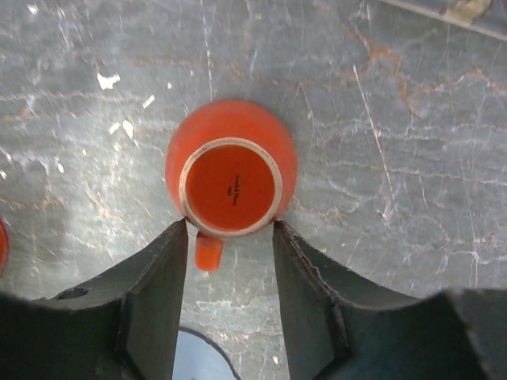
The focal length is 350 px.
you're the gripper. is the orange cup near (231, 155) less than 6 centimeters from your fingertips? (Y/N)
Y
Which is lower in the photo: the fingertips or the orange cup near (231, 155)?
the fingertips
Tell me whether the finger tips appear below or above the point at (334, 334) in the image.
above
